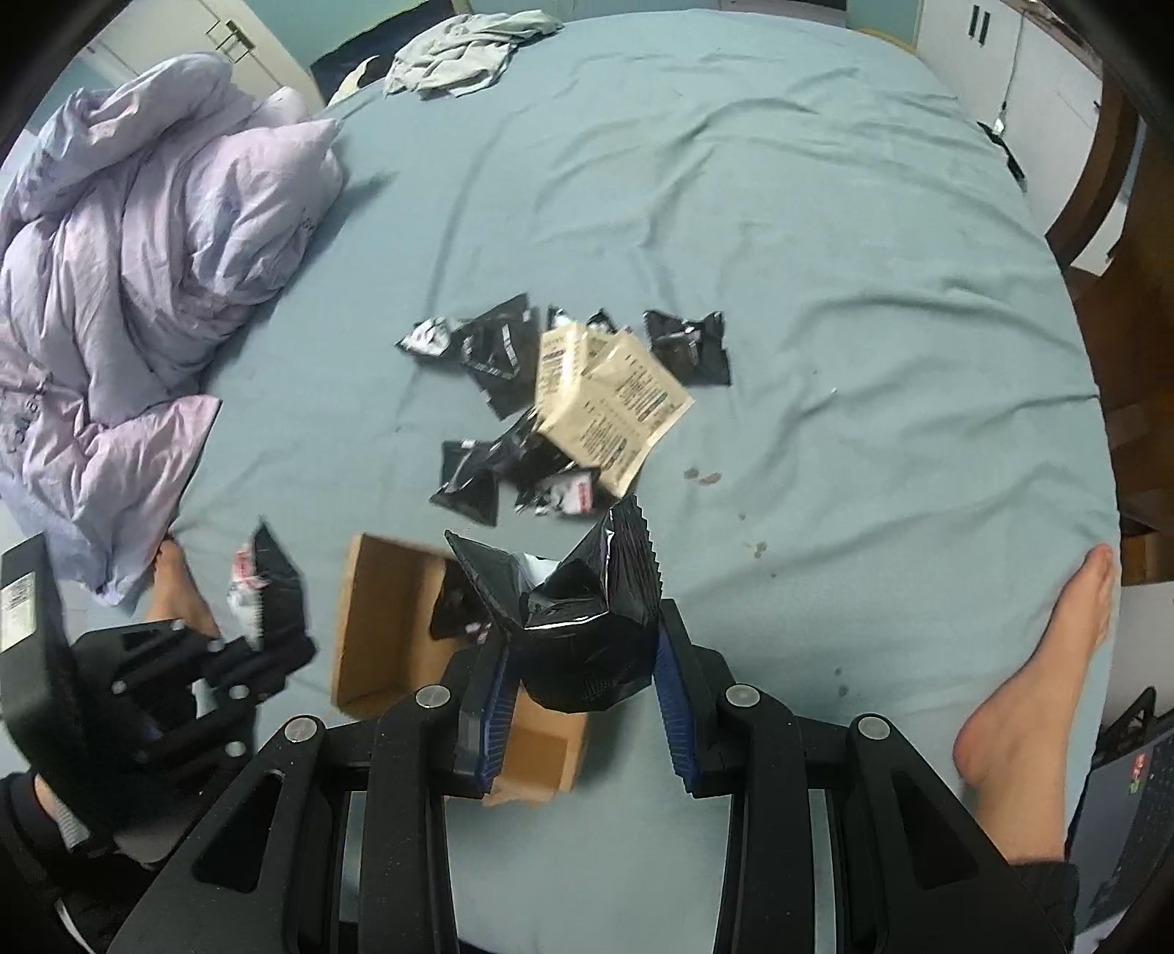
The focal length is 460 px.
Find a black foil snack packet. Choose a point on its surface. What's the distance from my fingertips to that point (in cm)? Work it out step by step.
Where the fingertips would meet: pixel (591, 620), depth ≈ 12.9 cm
Black foil snack packet: pixel (467, 492), depth ≈ 31.7 cm
Forward = object depth - fingertip depth = 31.7 - 12.9 = 18.8 cm
Right of the fingertips ≈ -8.6 cm
Down from the fingertips ≈ -3.8 cm
Straight-line distance = √(forward² + right² + down²) = √(18.8² + (-8.6)² + (-3.8)²) = 21.0 cm
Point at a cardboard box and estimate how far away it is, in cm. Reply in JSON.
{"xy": [385, 650], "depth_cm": 30.9}
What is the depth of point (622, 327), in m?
0.311
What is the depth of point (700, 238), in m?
0.313
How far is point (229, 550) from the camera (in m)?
0.379
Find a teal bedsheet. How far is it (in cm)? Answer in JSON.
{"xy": [907, 448], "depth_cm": 26.3}
